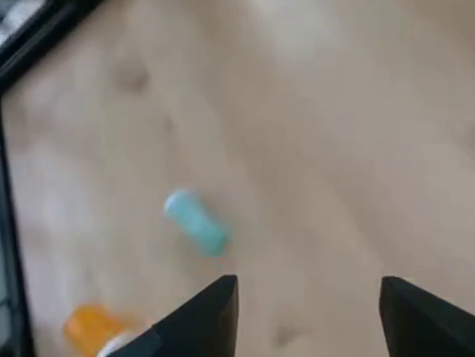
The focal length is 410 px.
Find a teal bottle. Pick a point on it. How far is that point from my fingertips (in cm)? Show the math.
Where the fingertips would meet: at (313, 292), depth ≈ 10.9 cm
Teal bottle: at (196, 222), depth ≈ 34.7 cm
Forward = object depth - fingertip depth = 34.7 - 10.9 = 23.8 cm
Right of the fingertips ≈ -7.7 cm
Down from the fingertips ≈ -1.9 cm
Straight-line distance = √(forward² + right² + down²) = √(23.8² + (-7.7)² + (-1.9)²) = 25.1 cm
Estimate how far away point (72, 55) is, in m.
0.542
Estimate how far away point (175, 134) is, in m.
0.412
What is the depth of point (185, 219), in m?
0.352
